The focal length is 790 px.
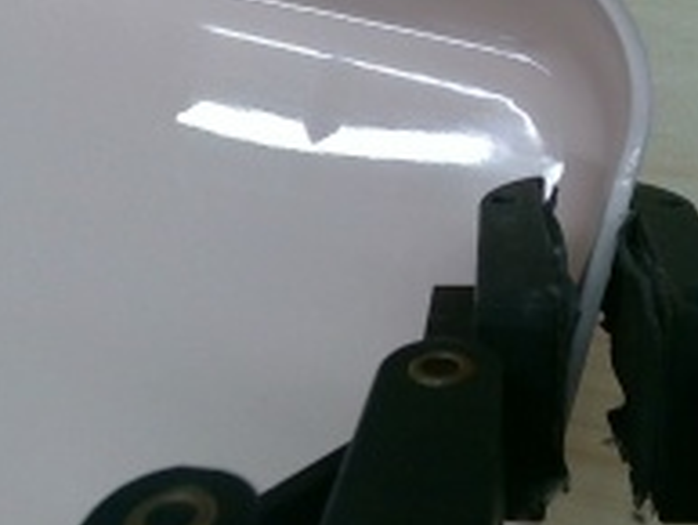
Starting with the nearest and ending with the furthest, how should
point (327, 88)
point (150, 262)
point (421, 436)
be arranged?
point (421, 436) → point (327, 88) → point (150, 262)

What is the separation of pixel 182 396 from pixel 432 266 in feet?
0.222

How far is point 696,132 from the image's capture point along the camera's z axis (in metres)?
0.186

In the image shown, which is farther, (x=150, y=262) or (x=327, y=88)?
(x=150, y=262)

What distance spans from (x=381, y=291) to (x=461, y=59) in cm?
5.3

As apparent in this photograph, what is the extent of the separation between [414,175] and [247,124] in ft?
0.141

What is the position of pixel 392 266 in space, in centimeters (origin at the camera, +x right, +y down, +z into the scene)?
(1.0, 0.1, 17.4)

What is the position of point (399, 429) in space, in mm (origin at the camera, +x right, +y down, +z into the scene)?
(4, 13, 65)

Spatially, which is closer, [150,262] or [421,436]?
[421,436]

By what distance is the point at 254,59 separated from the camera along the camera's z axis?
0.616ft

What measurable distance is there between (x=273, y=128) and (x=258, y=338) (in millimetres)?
48

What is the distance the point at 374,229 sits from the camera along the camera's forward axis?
0.176 m

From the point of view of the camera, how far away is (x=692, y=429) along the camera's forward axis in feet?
0.237

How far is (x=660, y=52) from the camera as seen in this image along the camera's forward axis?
190mm

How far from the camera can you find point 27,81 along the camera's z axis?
213 mm

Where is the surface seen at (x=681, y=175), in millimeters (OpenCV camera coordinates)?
(83, -21, 186)

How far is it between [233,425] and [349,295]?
0.041 meters

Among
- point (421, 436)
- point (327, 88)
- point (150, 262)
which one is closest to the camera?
point (421, 436)

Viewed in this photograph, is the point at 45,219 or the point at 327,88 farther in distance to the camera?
the point at 45,219

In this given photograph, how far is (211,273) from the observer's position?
19.4 cm

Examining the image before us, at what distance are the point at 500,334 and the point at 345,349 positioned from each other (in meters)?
0.104

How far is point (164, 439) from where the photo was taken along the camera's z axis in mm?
197

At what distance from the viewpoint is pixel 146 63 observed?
0.200 metres
